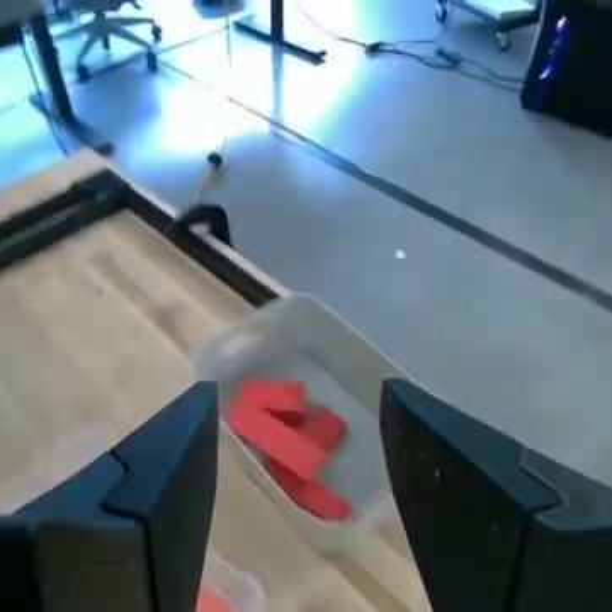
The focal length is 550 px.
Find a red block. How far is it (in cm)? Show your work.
Pixel: (264, 432)
Edges: (233, 411), (318, 468)
Size in pixels = √((318 − 233)² + (468 − 411)²) = 102 px
Real size ≈ 8.6 cm
Distance from the camera = focal length × real size ÷ size in pixels = 550 × 8.6 ÷ 102 = 46.4 cm
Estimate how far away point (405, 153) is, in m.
2.388
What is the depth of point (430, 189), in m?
2.192
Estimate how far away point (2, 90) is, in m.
3.034
